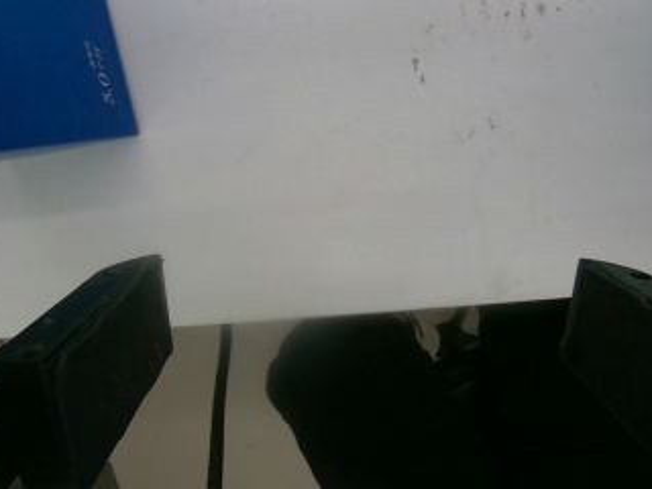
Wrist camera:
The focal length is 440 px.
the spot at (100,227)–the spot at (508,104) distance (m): 0.283
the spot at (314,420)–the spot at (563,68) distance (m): 0.347
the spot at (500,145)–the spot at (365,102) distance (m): 0.089
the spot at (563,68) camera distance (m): 0.265
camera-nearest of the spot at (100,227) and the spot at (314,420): spot at (100,227)
